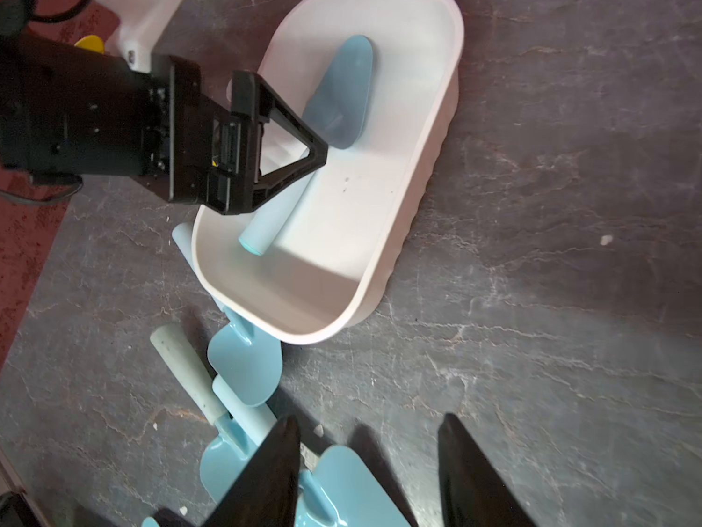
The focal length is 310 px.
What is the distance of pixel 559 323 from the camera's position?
0.648ft

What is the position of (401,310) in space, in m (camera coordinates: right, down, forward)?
(0.040, 0.033, 0.243)

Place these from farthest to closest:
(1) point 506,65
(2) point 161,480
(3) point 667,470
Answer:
(2) point 161,480 > (1) point 506,65 > (3) point 667,470

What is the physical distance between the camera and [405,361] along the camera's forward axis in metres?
0.235

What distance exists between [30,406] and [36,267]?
218 mm

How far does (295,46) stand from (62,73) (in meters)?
0.193

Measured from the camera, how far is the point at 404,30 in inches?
9.61

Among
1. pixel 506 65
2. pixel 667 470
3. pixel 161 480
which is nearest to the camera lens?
pixel 667 470

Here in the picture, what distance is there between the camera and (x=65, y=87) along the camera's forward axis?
0.139 m

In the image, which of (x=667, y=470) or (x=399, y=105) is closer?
(x=667, y=470)

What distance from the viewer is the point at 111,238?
0.429m

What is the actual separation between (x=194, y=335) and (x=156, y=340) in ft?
0.116

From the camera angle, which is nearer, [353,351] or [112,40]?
[112,40]

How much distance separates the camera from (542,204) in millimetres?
213

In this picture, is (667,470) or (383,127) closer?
(667,470)

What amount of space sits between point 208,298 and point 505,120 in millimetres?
316

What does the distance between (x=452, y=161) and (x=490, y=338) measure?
12.9cm

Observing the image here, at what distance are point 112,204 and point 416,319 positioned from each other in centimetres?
44.3

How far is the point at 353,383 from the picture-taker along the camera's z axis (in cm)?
25.0

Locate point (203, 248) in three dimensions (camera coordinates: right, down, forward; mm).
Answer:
(-122, -12, 266)

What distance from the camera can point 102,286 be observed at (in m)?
0.419

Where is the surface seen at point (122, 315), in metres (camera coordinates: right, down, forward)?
(-0.271, 0.058, 0.389)

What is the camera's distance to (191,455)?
0.309 m
